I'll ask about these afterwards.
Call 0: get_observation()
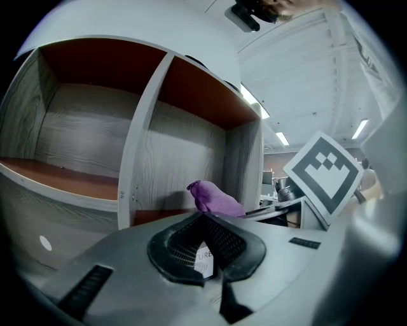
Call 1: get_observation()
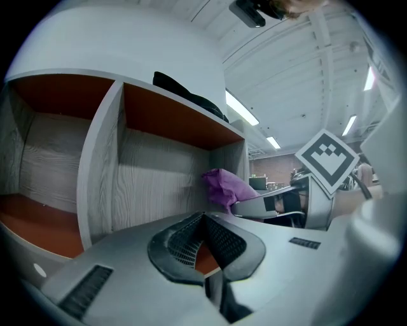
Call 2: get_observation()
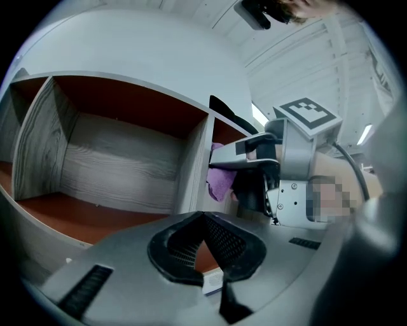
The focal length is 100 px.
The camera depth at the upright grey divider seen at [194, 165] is 15.2 cm.
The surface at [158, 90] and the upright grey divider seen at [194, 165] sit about 12.3 cm from each other.
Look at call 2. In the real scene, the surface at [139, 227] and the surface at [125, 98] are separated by 18.4 cm, point to point.
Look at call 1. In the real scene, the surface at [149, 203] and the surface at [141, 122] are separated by 17.6 cm, point to point.
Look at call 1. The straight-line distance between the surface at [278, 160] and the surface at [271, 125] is 232.2 cm.
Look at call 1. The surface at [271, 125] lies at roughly 253.9 cm from the camera.
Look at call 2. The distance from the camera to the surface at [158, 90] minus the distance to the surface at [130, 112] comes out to -4.5 cm.
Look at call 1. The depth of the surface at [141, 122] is 16.7 cm.
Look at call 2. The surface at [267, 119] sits 158.4 cm from the camera.
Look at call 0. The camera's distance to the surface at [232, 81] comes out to 39.0 cm.
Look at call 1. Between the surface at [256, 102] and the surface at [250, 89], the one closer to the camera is the surface at [250, 89].
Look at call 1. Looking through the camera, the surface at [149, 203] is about 19.4 cm away.
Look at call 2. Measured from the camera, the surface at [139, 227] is 6.3 cm away.
